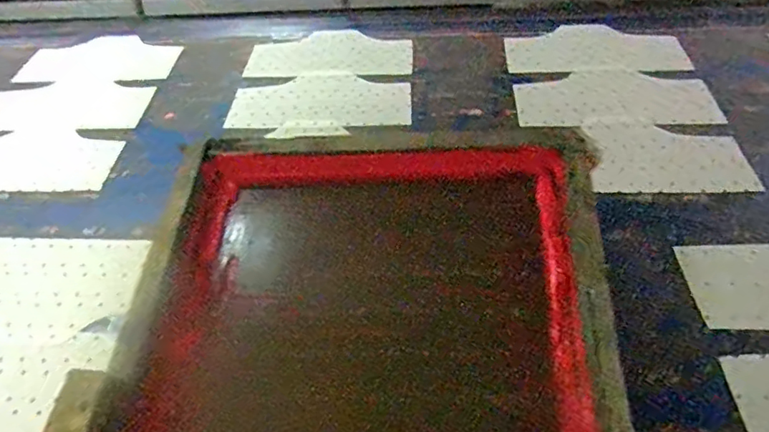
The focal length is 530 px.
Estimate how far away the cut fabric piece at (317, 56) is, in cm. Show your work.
Edges: (250, 54), (412, 51)
Physical size ≈ 32.5 cm
Size in the image = √((412 - 250)² + (54 - 51)²) = 162 px
Distance = focal length × physical size / size in the image = 530 × 32.5 / 162 = 106.3 cm
